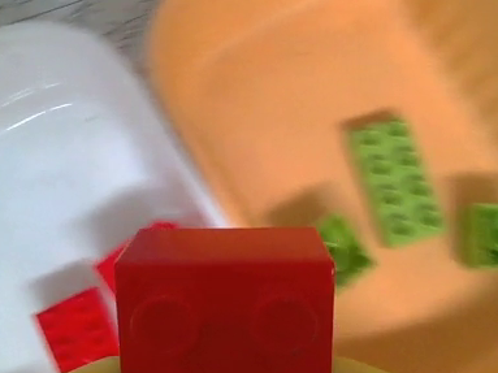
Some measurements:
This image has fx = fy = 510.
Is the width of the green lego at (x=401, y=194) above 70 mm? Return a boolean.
false

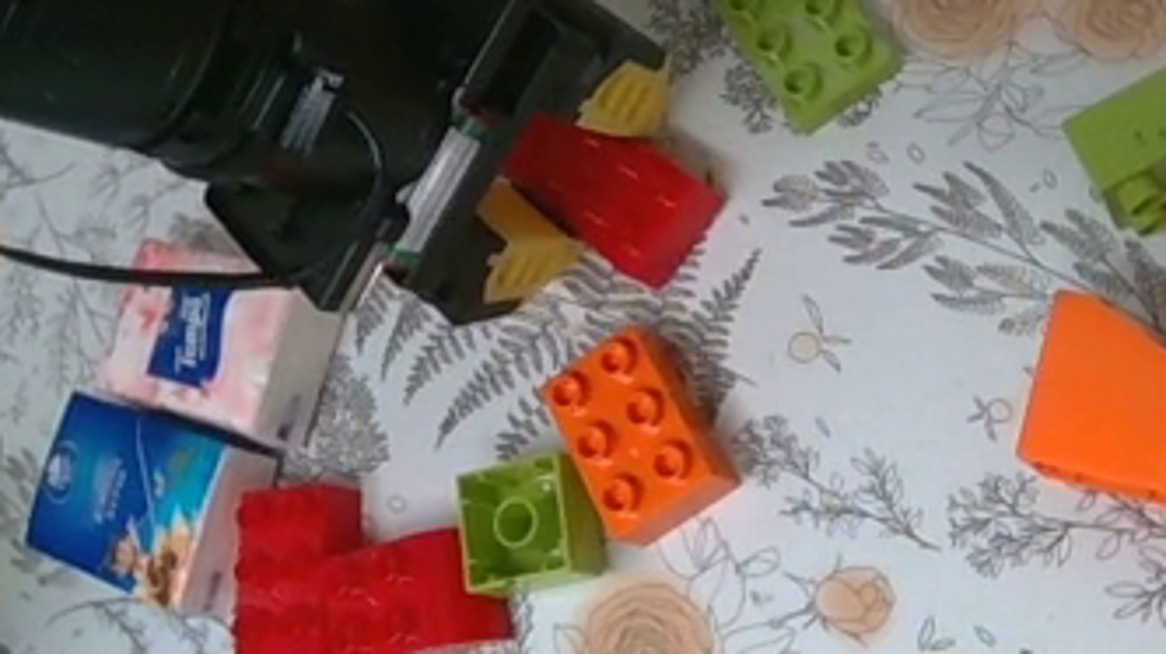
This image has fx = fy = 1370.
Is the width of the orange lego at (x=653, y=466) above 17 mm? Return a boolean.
true

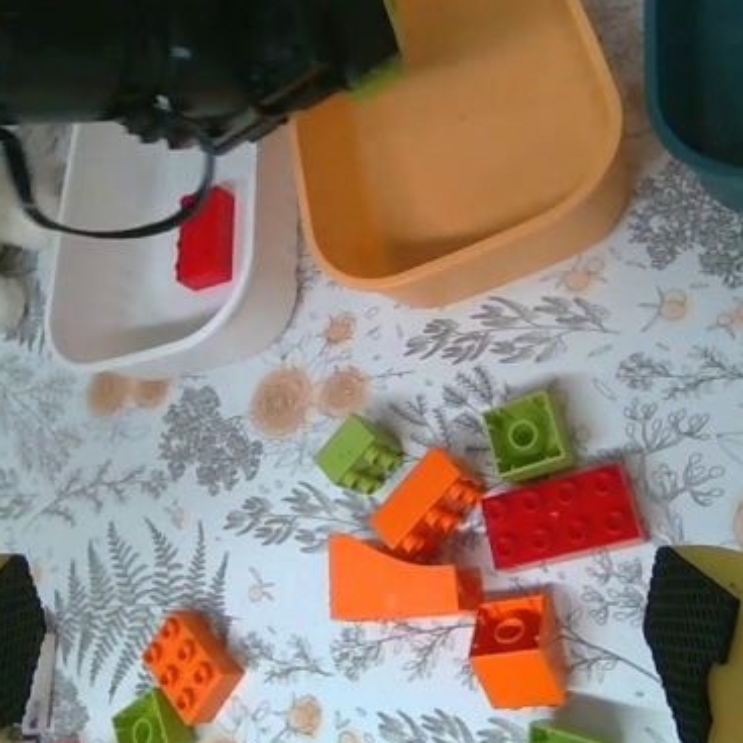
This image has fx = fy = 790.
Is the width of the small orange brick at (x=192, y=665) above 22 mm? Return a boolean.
true

